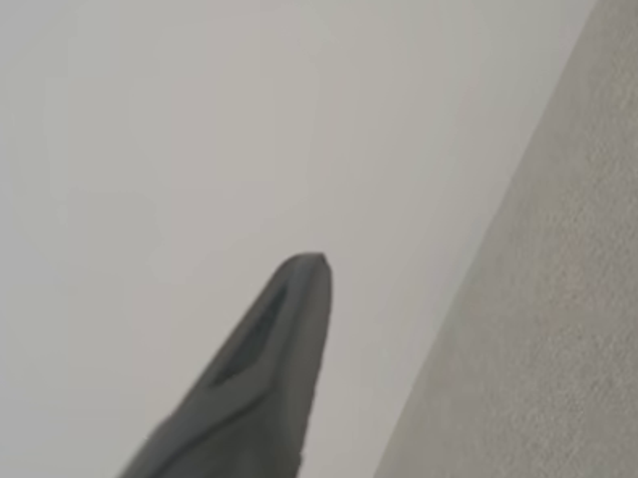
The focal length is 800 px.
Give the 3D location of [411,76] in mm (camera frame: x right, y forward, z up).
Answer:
(76, 653, 133)

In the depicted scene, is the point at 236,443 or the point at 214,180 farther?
the point at 214,180

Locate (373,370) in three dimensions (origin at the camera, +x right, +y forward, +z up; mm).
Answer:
(52, 749, -121)

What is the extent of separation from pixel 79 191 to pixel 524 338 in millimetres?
488

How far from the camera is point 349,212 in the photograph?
2.383 ft

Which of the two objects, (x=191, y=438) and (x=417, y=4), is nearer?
(x=191, y=438)

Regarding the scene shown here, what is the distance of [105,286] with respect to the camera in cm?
76.5

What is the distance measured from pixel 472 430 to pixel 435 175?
33.7 centimetres

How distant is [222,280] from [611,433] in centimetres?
54.7

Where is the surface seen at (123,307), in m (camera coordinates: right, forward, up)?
(-0.170, 0.777, -0.060)

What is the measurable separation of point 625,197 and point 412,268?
1.452ft

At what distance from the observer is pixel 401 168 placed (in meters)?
0.696

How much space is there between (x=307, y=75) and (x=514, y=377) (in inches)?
14.73

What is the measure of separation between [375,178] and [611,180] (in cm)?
41.7

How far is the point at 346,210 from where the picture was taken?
28.62 inches

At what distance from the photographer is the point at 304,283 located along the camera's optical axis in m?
0.103

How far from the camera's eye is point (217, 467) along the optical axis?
3.30 inches

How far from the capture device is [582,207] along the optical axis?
0.320m

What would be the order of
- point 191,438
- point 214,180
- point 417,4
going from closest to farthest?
1. point 191,438
2. point 417,4
3. point 214,180

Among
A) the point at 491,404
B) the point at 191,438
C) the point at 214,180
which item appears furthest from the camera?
the point at 214,180

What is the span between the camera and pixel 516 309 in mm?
375

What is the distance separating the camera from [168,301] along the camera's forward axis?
78.3 cm

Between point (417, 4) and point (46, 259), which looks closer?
point (417, 4)
